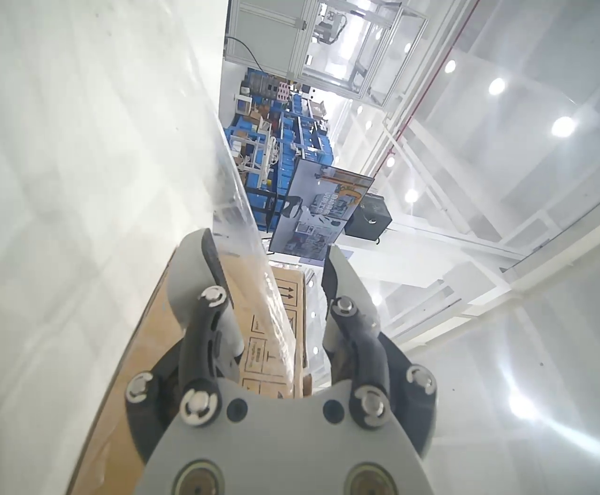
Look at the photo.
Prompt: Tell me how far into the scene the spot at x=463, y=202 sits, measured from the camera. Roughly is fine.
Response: 461 cm

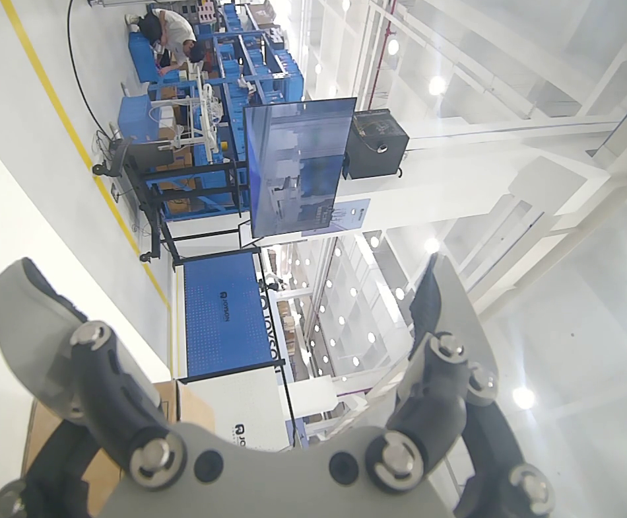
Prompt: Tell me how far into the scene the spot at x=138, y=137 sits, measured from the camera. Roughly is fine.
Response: 243 cm

